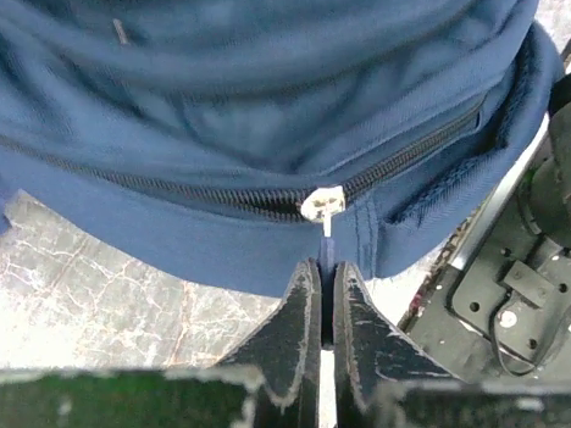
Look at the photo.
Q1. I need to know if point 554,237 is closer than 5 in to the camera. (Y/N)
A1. N

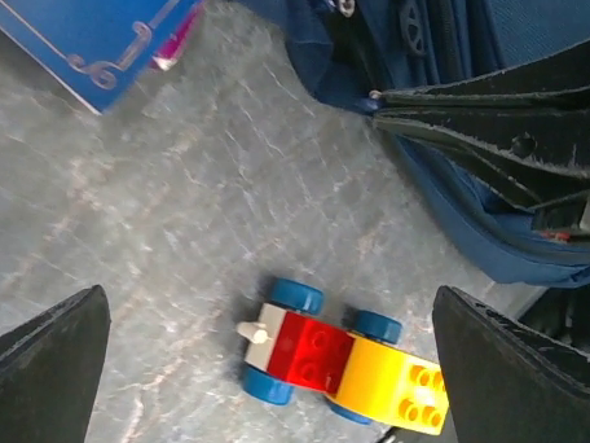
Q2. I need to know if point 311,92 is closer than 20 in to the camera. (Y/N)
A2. Y

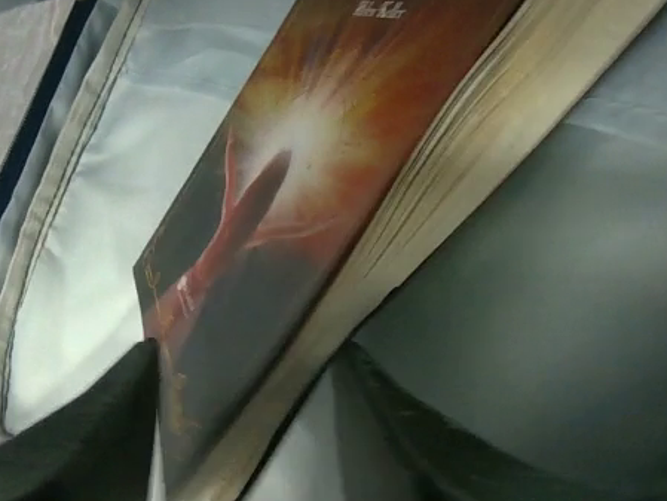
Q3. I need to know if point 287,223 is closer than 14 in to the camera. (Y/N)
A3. Y

